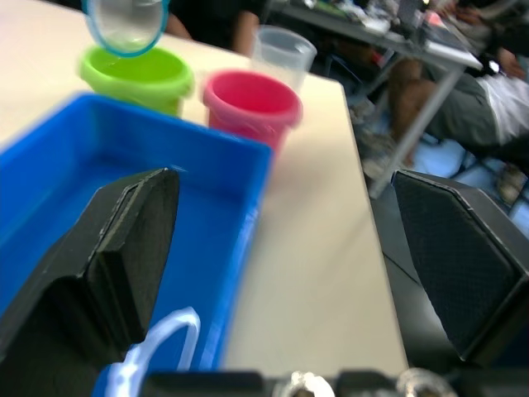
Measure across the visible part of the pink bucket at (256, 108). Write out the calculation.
Real size ≈ 9.9 cm
Edge pixels: (204, 88), (297, 124)
Size in the image = √((297 - 204)² + (124 - 88)²) = 100 px
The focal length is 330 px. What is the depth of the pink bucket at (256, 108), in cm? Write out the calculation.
Distance = focal length × real size / size in the image = 330 × 9.9 / 100 = 32.7 cm
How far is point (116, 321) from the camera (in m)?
0.07
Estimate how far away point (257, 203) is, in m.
0.26
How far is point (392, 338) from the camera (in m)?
0.28
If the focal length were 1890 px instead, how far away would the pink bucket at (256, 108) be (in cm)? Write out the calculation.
Distance = focal length × real size / size in the image = 1890 × 9.9 / 100 = 187.1 cm
